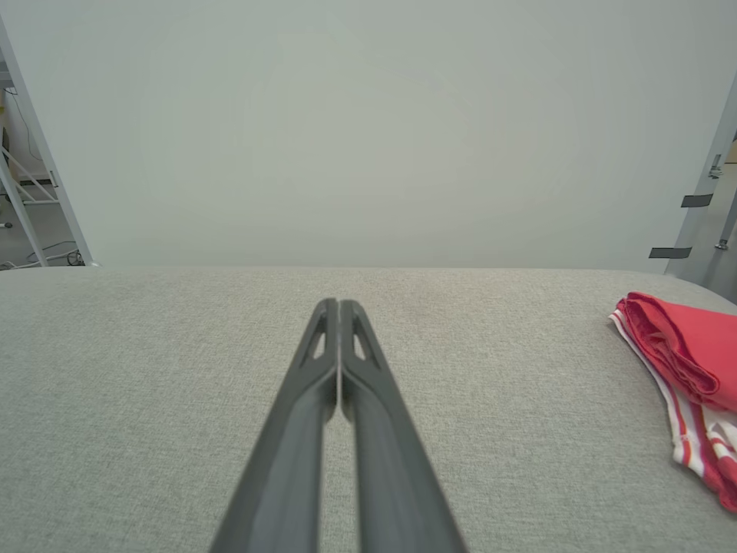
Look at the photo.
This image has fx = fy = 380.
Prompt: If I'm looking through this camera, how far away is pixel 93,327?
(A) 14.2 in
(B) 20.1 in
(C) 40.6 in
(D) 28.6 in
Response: (A)

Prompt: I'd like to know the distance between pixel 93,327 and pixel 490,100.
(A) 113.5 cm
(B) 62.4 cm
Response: (B)

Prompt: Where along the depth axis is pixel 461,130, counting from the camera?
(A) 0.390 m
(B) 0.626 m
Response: (B)

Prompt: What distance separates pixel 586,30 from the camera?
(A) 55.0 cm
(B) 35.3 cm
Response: (A)

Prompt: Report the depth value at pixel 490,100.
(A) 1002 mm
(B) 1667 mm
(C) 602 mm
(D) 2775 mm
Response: (C)

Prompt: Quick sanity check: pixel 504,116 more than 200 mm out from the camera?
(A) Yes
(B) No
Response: (A)

